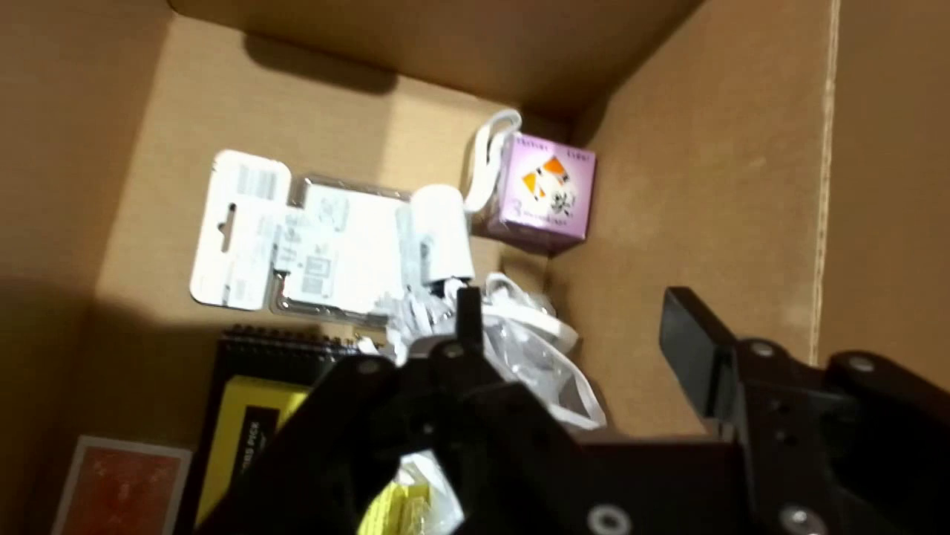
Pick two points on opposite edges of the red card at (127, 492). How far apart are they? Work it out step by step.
Real span ~ 6.9 cm
Opposite edges: (64, 484), (179, 499)
Apparent span = sqrt((179 - 64)**2 + (499 - 484)**2) = 116 px
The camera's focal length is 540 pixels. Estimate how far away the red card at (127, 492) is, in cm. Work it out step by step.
Depth = focal length * real span / apparent span = 540 * 6.9 / 116 = 32.1 cm
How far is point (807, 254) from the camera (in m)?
0.193
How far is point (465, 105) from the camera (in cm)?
42.0
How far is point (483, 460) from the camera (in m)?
0.098
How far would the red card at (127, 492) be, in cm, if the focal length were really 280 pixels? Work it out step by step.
Depth = focal length * real span / apparent span = 280 * 6.9 / 116 = 16.7 cm
